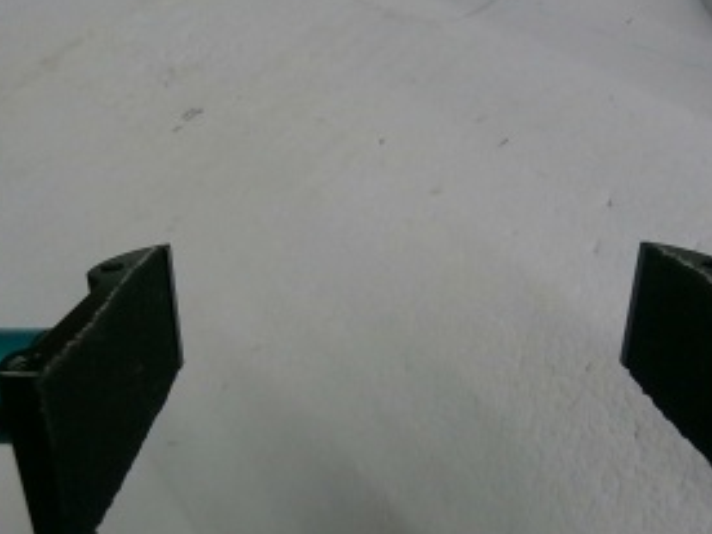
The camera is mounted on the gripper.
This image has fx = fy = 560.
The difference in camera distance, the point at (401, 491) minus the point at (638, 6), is -96 millimetres.
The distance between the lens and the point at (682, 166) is 186 millimetres.
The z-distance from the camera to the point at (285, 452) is 147 millimetres.
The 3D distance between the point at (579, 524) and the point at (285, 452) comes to 73 millimetres.
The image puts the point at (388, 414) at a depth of 150 millimetres.
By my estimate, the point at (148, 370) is 89 millimetres from the camera.
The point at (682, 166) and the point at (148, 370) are 179 millimetres apart.
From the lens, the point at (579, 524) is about 131 millimetres away.
